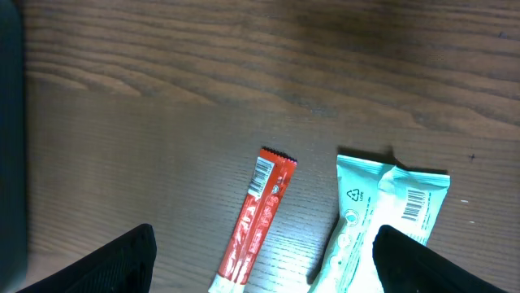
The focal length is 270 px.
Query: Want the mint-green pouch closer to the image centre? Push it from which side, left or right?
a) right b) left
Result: a) right
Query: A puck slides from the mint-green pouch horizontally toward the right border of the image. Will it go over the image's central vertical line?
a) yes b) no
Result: b) no
